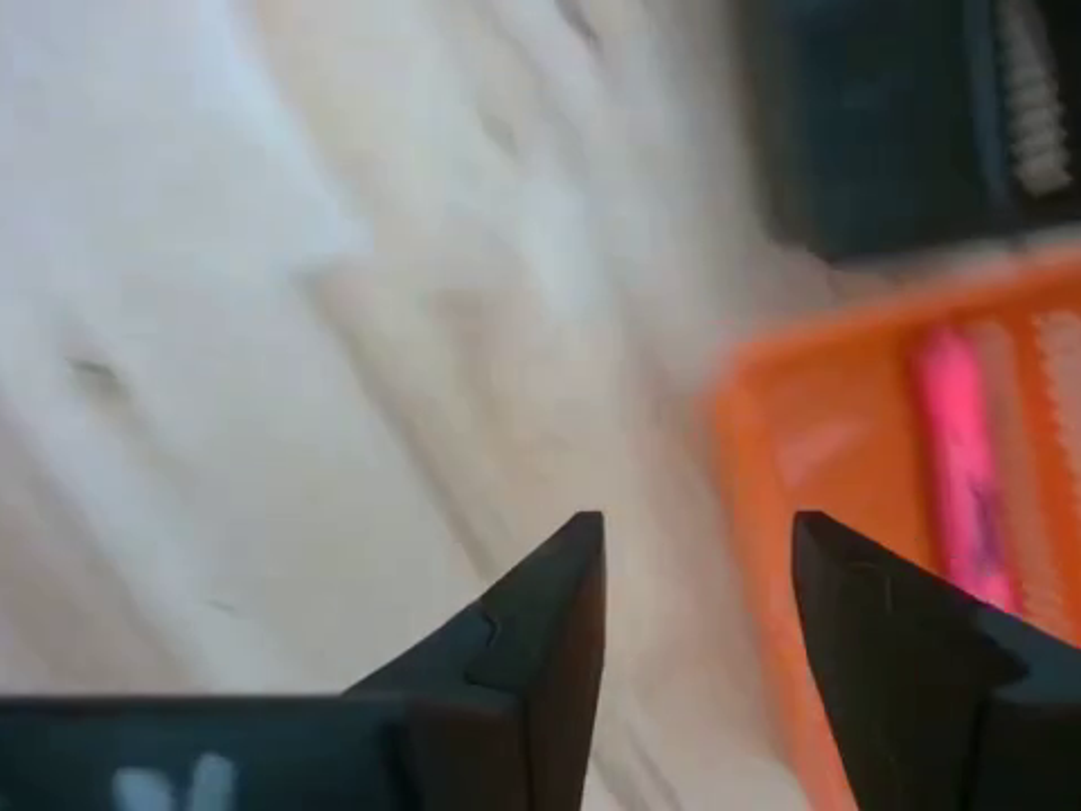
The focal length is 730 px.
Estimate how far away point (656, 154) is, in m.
0.212
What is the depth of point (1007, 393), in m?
0.216
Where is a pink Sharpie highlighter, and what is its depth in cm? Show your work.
Location: (949, 372)
Edge pixels: (934, 477), (994, 468)
Apparent size = sqrt((994 - 934)^2 + (477 - 468)^2) = 61 px
True size: about 1.7 cm
Distance = focal length * true size / apparent size = 730 * 1.7 / 61 = 20.3 cm
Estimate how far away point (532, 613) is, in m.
0.073
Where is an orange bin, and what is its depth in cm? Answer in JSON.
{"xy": [818, 420], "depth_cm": 22.3}
